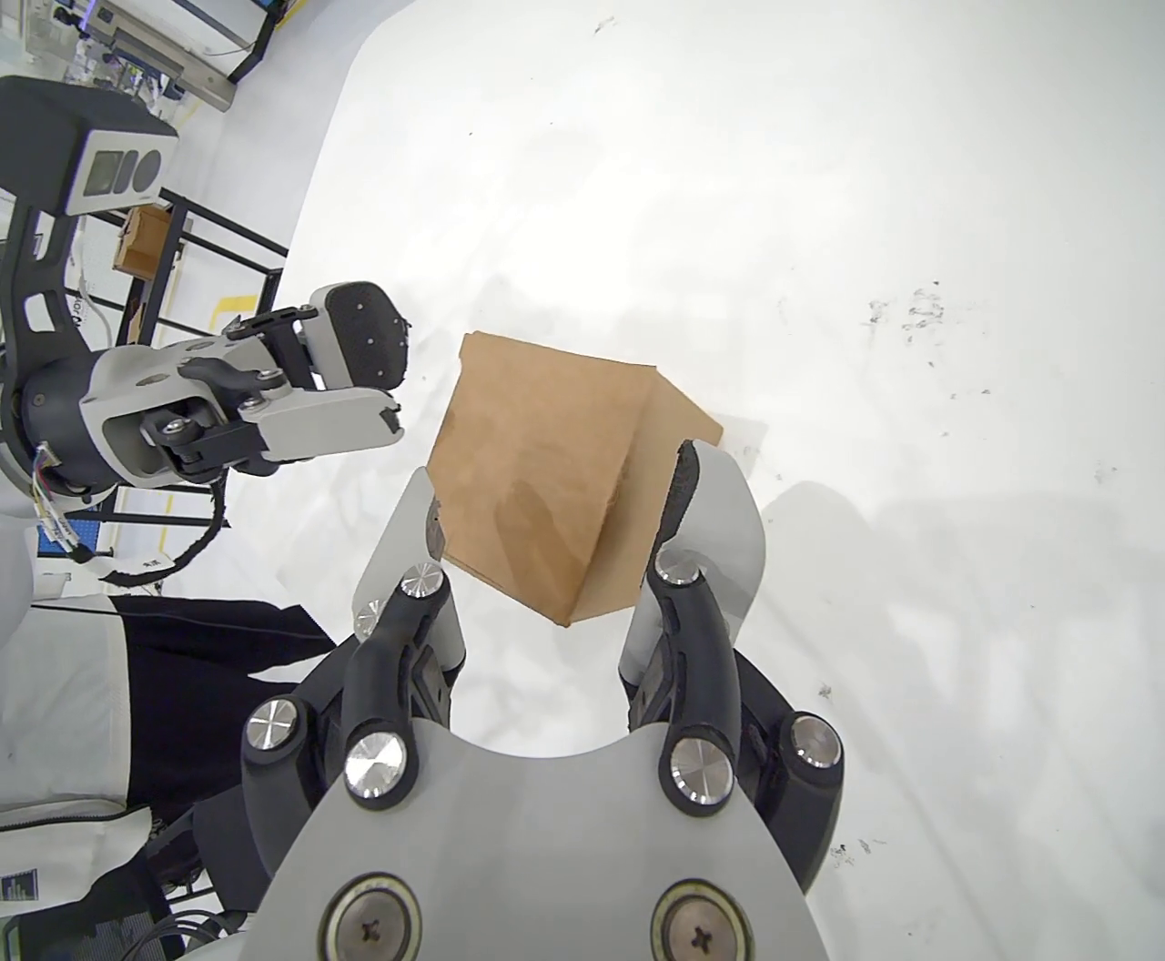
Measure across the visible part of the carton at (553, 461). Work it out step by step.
Physical span ≈ 7.9 cm
Edge pixels: (488, 584), (608, 360)
Span in pixels = sqrt((608 - 488)^2 + (584 - 360)^2) = 254 px
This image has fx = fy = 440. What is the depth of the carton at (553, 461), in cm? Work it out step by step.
Distance = focal length * physical span / span in pixels = 440 * 7.9 / 254 = 13.7 cm
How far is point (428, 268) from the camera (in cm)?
32.8
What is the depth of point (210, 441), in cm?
14.6
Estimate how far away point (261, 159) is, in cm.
219.7
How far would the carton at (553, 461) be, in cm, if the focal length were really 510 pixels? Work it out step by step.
Distance = focal length * physical span / span in pixels = 510 * 7.9 / 254 = 15.9 cm
